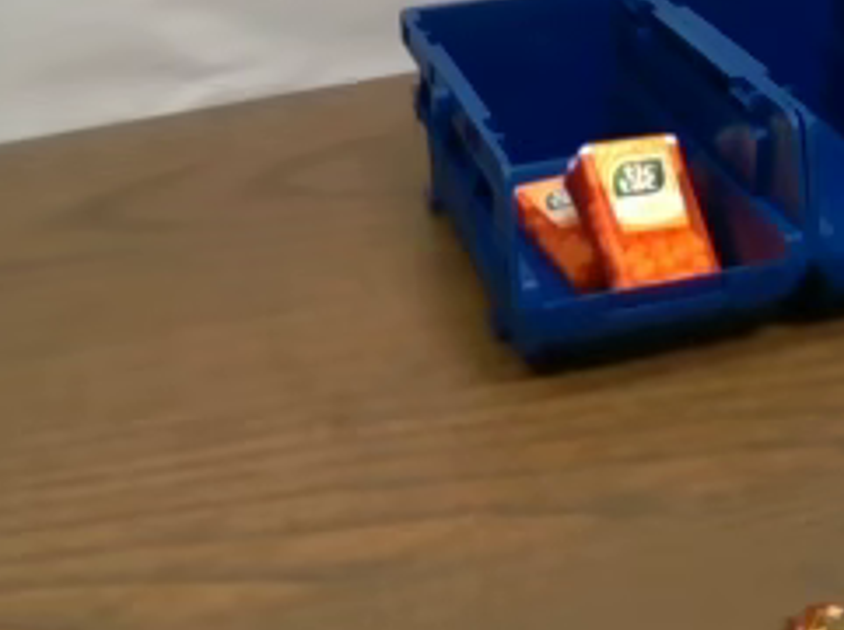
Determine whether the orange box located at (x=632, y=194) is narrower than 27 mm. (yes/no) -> No
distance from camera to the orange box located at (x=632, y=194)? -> Roughly 0.394 m from the viewpoint.
